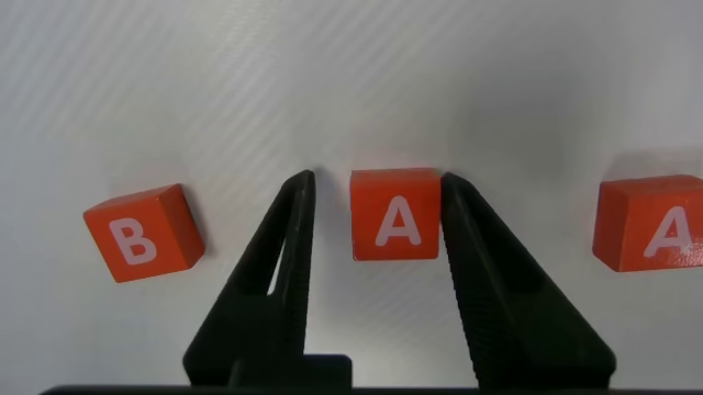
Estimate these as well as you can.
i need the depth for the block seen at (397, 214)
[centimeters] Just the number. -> 11.8
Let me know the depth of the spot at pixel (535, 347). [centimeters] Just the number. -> 6.6
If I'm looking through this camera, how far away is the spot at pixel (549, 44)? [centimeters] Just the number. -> 11.3
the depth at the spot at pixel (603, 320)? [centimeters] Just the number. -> 14.4
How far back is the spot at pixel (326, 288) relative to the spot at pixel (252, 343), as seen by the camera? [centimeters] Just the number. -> 7.6
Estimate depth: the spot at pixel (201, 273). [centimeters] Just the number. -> 14.4
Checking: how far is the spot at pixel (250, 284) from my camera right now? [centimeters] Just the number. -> 8.5
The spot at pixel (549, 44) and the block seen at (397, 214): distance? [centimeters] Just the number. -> 7.3
